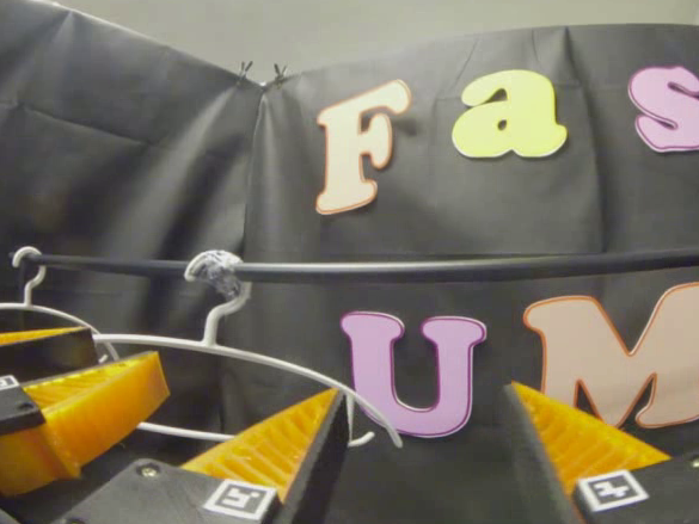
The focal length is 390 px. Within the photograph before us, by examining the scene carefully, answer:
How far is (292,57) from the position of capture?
117.0 cm

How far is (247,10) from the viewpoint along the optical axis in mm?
1073

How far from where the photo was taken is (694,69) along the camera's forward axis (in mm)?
468

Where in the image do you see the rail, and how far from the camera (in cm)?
(488, 267), 25.9 cm

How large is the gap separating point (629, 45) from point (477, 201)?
0.606m

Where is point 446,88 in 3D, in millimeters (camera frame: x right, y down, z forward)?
(215, -463, 788)

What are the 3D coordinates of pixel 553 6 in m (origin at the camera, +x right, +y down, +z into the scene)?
(0.550, -0.837, 0.736)

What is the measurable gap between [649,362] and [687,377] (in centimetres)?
8.7

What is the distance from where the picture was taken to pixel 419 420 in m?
0.631

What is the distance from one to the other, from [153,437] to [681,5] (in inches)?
76.41

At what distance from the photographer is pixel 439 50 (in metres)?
0.839

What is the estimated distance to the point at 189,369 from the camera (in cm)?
76.4

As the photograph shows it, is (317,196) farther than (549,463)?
Yes

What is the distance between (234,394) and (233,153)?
2.348 feet

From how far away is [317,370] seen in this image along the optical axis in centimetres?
77.0

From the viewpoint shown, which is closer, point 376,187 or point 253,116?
point 376,187

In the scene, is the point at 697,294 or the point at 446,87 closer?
the point at 697,294

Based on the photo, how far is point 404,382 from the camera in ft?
2.202
